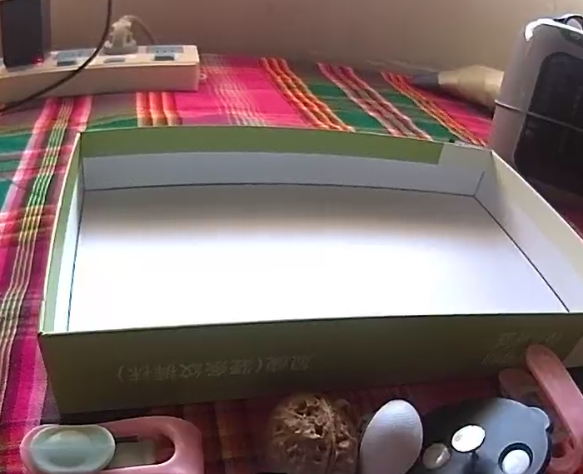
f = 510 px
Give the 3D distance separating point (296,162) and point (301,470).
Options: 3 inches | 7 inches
7 inches

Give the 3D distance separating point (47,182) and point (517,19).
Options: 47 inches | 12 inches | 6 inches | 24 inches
24 inches

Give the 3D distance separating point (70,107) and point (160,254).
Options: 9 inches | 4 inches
9 inches

